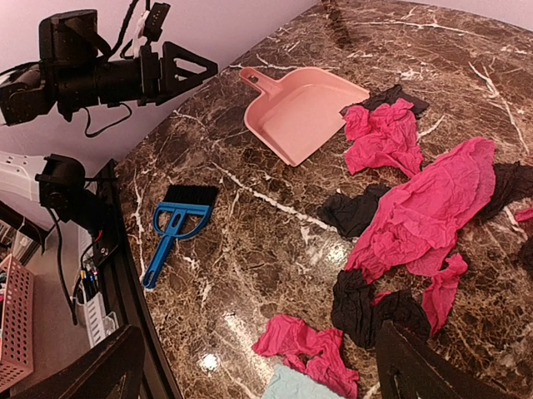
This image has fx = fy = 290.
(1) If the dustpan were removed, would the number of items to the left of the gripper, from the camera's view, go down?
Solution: no
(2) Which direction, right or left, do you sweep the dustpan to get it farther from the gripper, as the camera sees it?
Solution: right
